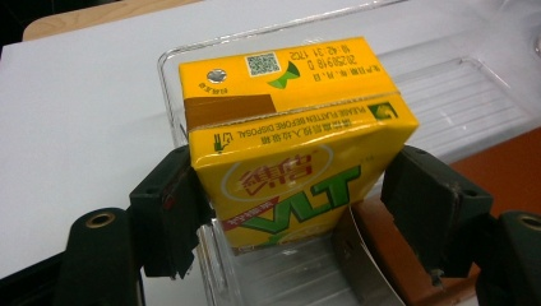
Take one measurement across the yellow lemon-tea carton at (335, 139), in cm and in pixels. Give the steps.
True span: about 5.3 cm
Edges: (191, 161), (415, 128)
Apparent span = sqrt((415 - 191)^2 + (161 - 128)^2) = 226 px
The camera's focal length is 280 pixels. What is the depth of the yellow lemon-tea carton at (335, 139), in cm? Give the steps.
Depth = focal length * true span / apparent span = 280 * 5.3 / 226 = 6.6 cm
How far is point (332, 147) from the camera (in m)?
0.065
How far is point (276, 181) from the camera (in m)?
0.074
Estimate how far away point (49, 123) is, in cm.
22.5
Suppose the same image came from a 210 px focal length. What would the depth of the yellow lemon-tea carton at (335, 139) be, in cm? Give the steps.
Depth = focal length * true span / apparent span = 210 * 5.3 / 226 = 4.9 cm
